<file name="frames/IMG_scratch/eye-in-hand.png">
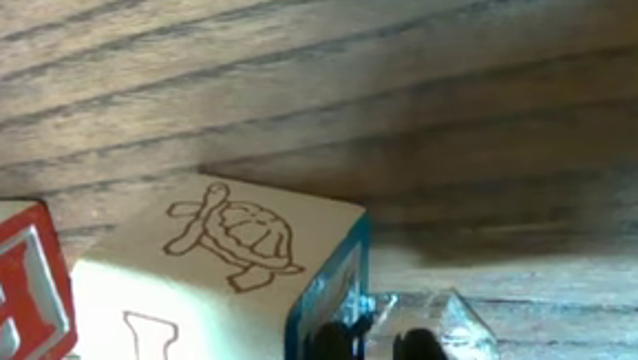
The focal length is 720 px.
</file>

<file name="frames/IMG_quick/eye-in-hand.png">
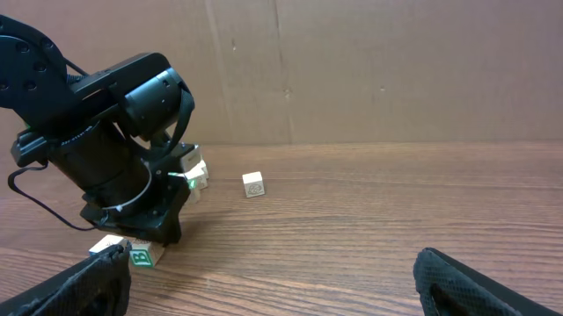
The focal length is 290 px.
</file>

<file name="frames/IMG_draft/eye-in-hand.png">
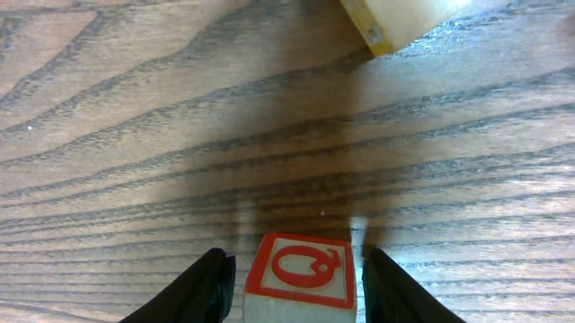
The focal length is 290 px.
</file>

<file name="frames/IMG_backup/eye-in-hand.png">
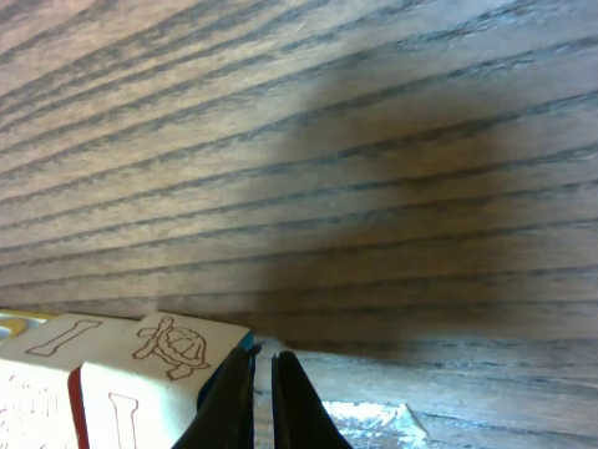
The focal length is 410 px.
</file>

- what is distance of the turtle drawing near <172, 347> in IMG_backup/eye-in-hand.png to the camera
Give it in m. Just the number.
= 0.097
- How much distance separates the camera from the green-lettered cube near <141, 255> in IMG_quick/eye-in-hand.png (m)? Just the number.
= 0.350
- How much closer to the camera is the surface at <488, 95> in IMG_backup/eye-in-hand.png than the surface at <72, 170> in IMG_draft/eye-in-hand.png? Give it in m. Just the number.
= 0.027
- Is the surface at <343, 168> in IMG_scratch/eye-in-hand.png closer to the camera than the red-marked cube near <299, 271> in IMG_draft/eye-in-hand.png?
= no
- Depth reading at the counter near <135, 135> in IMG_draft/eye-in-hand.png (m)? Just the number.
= 0.100
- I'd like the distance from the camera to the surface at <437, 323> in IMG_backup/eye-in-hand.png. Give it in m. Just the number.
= 0.095
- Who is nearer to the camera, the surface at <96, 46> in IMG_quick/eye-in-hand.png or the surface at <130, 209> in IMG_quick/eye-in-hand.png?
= surface at <130, 209> in IMG_quick/eye-in-hand.png
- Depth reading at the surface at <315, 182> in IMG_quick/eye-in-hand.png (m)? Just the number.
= 0.491
